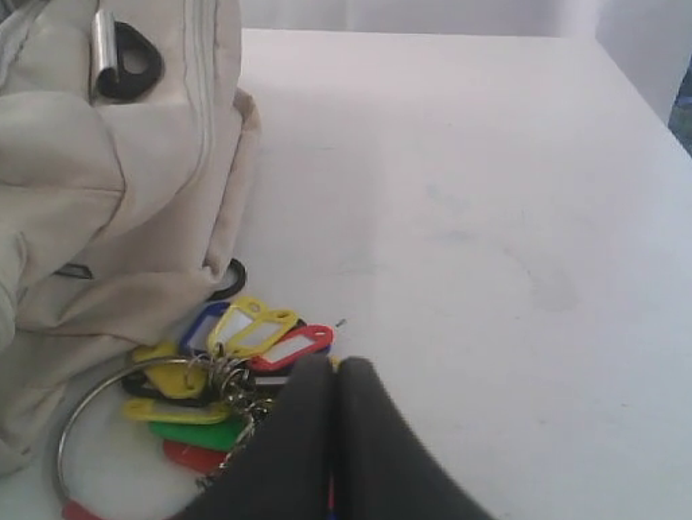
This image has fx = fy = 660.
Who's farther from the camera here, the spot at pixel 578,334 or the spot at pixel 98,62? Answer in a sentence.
From the camera's viewpoint, the farther of the spot at pixel 578,334 and the spot at pixel 98,62 is the spot at pixel 578,334.
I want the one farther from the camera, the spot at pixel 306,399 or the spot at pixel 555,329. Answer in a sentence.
For the spot at pixel 306,399 versus the spot at pixel 555,329, the deeper object is the spot at pixel 555,329.
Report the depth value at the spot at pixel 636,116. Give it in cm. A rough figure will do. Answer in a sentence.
Seen from the camera, the spot at pixel 636,116 lies at a depth of 56 cm.
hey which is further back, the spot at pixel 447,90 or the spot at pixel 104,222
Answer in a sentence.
Between the spot at pixel 447,90 and the spot at pixel 104,222, the object deeper in the scene is the spot at pixel 447,90.
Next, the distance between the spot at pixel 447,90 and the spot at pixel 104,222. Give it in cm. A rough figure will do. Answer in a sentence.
The distance separating the spot at pixel 447,90 and the spot at pixel 104,222 is roughly 41 cm.
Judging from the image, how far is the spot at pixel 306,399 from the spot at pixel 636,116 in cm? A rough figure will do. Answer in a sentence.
The actual distance between the spot at pixel 306,399 and the spot at pixel 636,116 is close to 54 cm.
